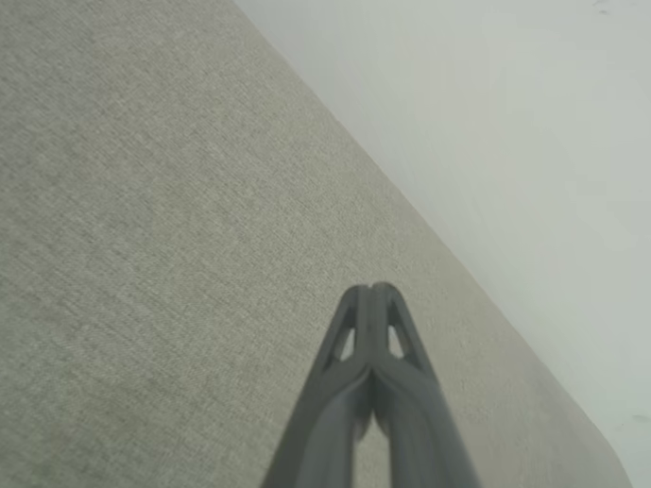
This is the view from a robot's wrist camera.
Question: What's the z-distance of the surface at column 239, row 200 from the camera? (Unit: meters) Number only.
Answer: 0.264

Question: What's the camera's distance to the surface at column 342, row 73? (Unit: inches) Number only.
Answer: 23.4

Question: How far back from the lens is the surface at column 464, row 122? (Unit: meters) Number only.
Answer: 0.590

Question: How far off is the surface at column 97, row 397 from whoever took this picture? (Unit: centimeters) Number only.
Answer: 16.7

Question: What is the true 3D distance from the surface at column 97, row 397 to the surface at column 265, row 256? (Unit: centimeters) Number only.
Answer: 11.0

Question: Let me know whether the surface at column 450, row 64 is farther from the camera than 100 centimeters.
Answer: nope

